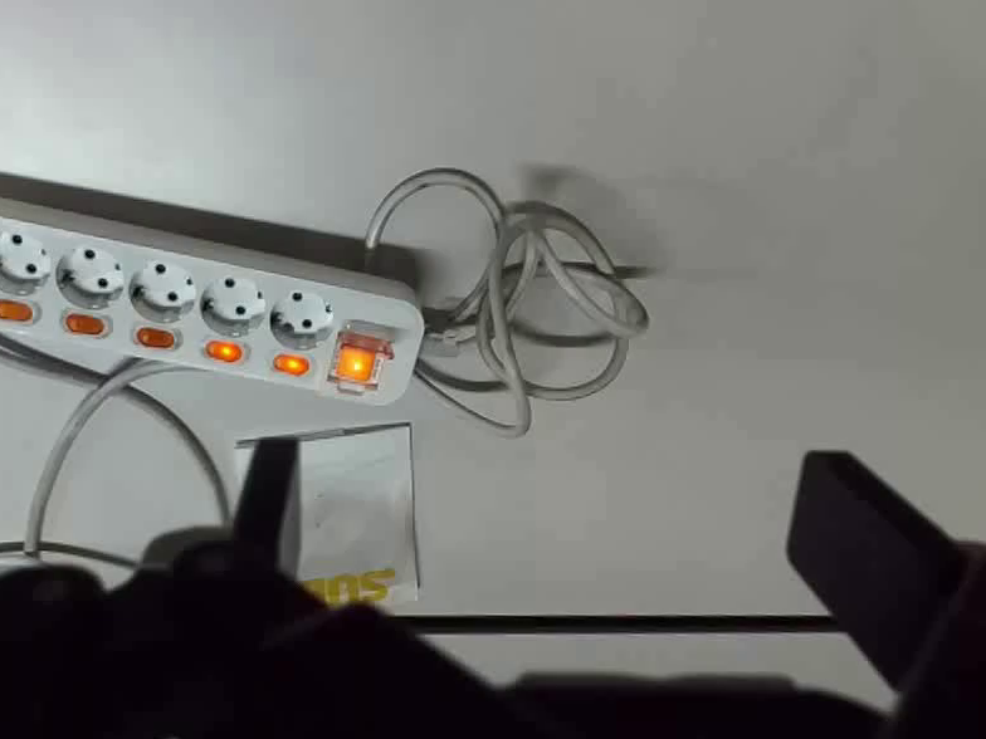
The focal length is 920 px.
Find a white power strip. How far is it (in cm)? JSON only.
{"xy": [42, 273], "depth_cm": 54.8}
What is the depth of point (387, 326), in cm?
56.1
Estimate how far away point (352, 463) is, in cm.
66.2
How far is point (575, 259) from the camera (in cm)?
60.0
